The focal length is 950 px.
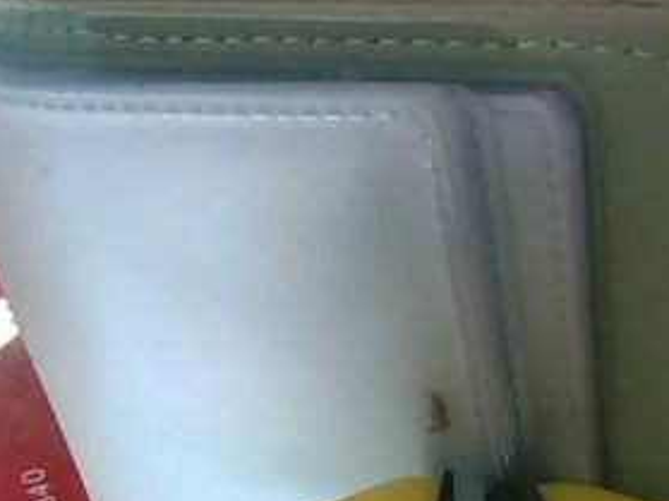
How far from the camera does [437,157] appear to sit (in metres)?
0.073

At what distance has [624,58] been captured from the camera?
6.8cm

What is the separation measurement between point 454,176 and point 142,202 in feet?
0.104

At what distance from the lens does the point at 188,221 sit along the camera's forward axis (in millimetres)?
88

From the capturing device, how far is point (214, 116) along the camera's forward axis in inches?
3.21

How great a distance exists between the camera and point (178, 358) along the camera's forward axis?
0.321 ft

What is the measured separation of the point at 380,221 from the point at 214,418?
3.3 cm

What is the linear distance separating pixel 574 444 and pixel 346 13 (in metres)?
0.043

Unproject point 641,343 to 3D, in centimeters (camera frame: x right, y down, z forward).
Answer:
(2.6, 0.8, 7.7)

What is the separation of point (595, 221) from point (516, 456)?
0.025 m

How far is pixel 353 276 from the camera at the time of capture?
0.082 m

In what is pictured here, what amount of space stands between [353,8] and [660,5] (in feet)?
0.087

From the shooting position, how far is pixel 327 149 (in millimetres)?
78

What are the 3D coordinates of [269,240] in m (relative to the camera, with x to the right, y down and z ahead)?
(-0.005, -0.001, 0.085)

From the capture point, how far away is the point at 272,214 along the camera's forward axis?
83 mm

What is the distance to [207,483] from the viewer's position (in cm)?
10.7

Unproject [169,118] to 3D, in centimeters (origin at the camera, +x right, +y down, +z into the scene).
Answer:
(-1.4, -1.2, 8.4)

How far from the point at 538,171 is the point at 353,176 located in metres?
0.015
